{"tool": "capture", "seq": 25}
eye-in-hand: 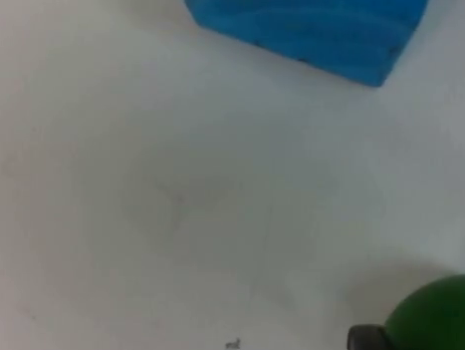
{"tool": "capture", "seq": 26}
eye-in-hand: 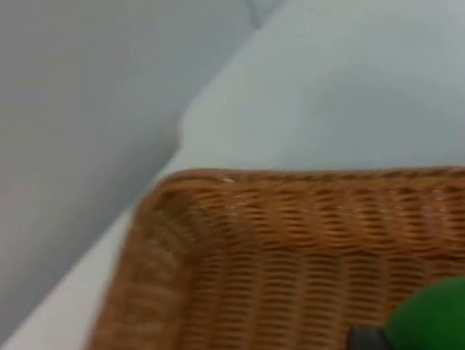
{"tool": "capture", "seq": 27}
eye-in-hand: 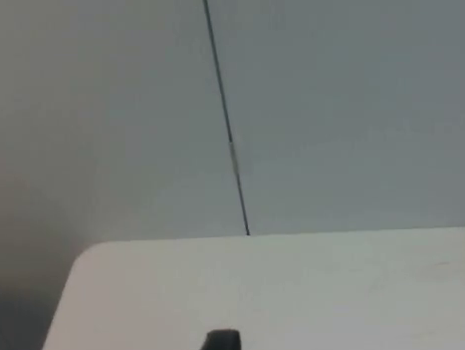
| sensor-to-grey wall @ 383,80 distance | 0.605 m. |
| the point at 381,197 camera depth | 0.709 m. |
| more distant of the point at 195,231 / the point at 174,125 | The point at 195,231. |
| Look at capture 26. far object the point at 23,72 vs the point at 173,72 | The point at 173,72. |
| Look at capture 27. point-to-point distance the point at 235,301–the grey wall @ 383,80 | 0.288 m. |
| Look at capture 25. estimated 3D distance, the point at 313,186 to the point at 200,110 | 0.034 m. |
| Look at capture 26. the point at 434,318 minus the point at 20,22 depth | -0.297 m. |
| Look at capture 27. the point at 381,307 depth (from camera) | 0.650 m. |
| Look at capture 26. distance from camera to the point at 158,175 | 0.514 m. |
